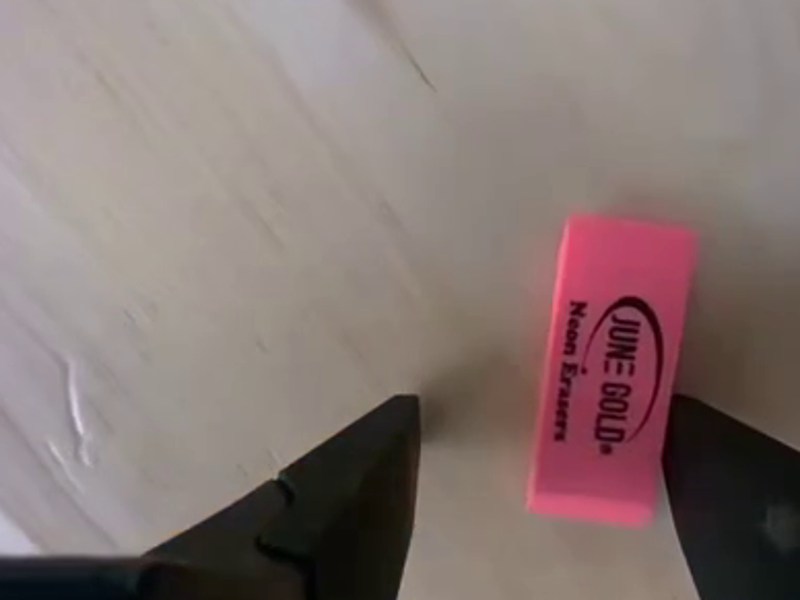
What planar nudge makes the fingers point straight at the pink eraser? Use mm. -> Right 8 mm / up 13 mm.
